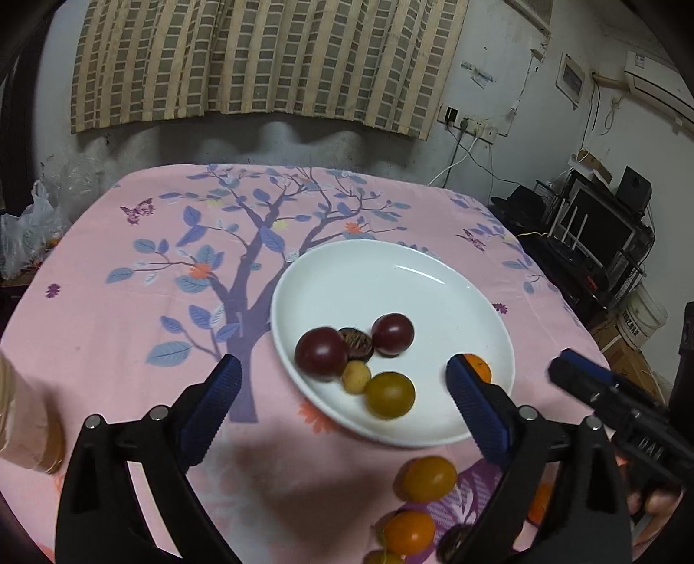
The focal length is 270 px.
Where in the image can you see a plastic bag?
(26,234)

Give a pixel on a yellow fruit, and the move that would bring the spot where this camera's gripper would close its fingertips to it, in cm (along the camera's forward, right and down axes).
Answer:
(389, 394), offset (4.6, 3.3, 4.2)

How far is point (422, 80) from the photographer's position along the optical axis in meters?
0.700

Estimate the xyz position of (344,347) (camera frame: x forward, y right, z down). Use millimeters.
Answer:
(202, 1, 47)

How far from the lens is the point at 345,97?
30.54 inches

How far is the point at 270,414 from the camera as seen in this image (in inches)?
7.20

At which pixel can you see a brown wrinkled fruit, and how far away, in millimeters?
(358, 343), 223 millimeters

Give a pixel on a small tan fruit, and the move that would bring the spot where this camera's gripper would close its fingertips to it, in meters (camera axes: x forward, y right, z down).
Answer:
(356,378), offset (0.066, 0.010, 0.036)

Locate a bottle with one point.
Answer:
(26, 421)

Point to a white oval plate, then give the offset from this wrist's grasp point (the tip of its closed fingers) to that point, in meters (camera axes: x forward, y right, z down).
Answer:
(417, 282), offset (0.200, 0.094, -0.039)

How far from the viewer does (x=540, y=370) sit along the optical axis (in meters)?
0.265

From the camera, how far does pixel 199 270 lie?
0.274 meters

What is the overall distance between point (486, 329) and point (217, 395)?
0.962 feet

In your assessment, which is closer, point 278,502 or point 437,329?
point 278,502

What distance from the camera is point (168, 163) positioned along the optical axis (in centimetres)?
79.2

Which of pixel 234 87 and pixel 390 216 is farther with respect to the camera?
pixel 234 87

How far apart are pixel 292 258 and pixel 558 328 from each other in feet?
1.417

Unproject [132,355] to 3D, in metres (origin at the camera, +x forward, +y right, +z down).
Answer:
(0.179, -0.190, 0.063)

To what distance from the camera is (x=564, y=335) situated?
0.321 metres

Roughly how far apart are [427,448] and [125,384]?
0.260 m

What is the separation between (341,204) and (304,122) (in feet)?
2.008

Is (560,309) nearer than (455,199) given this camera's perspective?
Yes

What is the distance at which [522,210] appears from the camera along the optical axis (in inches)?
39.51
